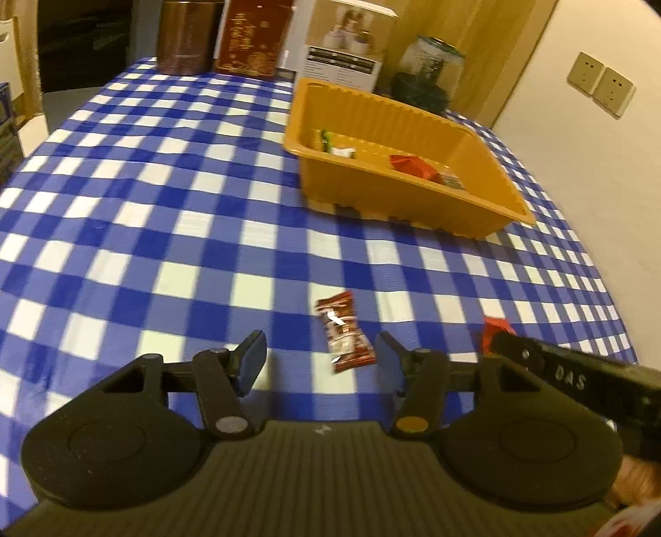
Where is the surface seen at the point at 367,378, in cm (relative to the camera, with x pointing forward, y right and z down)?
(19.1, 3.0, 7.7)

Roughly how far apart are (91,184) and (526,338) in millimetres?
371

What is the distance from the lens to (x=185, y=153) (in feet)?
0.939

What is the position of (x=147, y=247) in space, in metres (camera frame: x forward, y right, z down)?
(0.205, -0.131, -0.011)

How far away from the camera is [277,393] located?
0.169m

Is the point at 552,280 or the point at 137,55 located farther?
the point at 137,55

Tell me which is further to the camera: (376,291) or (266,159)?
(266,159)

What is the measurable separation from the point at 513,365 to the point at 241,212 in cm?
23.0

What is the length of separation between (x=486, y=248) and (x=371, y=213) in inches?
5.78

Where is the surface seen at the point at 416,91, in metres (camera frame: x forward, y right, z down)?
(0.496, 0.177, -0.320)

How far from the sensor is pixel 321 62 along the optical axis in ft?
1.399

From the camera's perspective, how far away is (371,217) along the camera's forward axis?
298mm

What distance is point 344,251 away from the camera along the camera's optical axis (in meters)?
0.261

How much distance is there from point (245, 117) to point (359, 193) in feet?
0.674

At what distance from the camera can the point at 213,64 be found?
0.450 m

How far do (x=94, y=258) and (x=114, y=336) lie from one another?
0.220ft

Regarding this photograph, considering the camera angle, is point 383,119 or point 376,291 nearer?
point 376,291

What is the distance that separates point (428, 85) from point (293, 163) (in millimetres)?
355

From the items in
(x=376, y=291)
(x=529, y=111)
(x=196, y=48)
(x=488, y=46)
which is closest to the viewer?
(x=376, y=291)

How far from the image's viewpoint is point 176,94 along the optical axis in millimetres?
368

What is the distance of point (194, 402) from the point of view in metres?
0.148

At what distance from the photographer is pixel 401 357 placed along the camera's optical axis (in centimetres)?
10.4

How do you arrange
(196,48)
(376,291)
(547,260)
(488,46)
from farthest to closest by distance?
1. (488,46)
2. (196,48)
3. (547,260)
4. (376,291)
